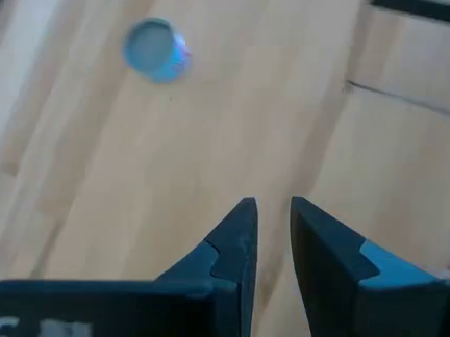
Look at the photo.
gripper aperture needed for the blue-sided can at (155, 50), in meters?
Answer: 0.077 meters or so.
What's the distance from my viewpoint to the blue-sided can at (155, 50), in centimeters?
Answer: Somewhere near 38.1 centimeters.
